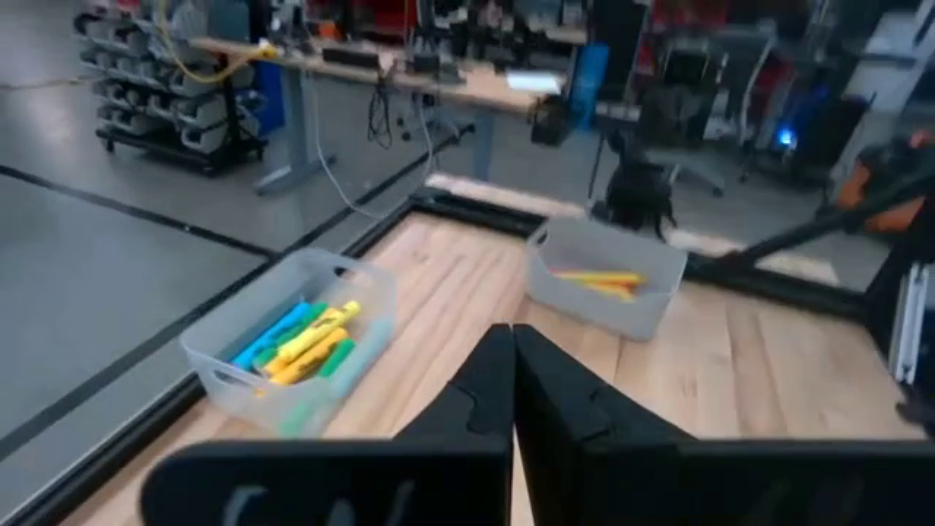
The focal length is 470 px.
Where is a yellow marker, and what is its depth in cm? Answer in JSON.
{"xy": [332, 320], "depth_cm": 55.0}
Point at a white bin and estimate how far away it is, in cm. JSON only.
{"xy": [573, 243], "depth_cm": 70.3}
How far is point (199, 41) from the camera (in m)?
2.46
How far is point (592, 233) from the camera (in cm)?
68.8
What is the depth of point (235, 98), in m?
3.04
